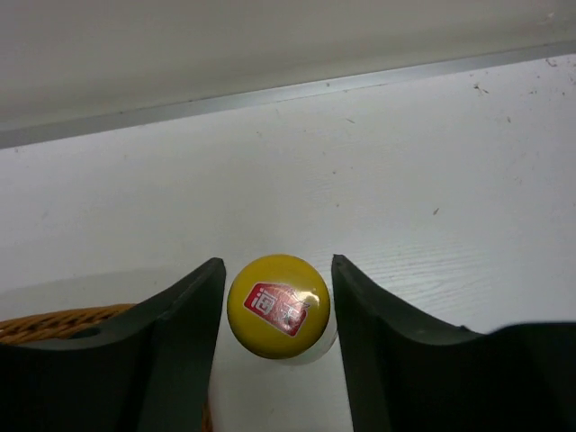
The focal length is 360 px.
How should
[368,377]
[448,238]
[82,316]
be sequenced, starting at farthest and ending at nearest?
1. [448,238]
2. [82,316]
3. [368,377]

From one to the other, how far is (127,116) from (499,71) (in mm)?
386

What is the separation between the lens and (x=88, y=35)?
11.53 inches

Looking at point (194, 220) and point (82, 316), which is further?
point (194, 220)

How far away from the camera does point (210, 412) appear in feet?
0.89

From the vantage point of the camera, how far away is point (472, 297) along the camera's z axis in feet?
0.95

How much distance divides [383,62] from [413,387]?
0.38 m

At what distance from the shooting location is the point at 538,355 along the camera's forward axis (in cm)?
3.2

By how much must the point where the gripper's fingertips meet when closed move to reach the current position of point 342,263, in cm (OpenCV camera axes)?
(2.5, -0.3, -1.8)

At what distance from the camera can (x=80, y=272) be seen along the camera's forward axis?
12.34 inches

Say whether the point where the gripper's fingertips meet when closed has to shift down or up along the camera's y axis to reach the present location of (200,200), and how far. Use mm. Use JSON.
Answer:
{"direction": "up", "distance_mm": 37}

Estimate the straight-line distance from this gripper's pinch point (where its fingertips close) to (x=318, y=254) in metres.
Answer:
0.16

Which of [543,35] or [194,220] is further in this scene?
[543,35]

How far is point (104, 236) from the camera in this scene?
32.3 cm

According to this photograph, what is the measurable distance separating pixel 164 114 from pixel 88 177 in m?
0.10

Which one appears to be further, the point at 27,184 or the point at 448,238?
the point at 27,184

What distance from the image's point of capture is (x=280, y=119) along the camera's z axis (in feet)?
1.15

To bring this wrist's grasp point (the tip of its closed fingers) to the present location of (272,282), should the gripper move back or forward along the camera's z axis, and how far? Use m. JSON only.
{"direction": "back", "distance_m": 0.043}

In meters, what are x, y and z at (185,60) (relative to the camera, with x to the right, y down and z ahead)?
(-0.099, -0.151, 0.336)

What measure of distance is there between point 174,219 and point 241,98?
143mm

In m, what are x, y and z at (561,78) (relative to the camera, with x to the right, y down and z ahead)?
(0.271, -0.140, 0.349)

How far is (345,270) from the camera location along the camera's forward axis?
0.12 m

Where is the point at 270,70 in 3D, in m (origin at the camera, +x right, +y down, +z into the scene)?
(-0.020, -0.153, 0.364)

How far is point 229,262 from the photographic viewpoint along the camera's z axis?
1.014 ft

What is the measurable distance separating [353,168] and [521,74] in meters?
0.20

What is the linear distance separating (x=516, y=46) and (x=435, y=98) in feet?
0.37

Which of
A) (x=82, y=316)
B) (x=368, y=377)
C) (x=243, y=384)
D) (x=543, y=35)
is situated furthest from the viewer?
(x=543, y=35)
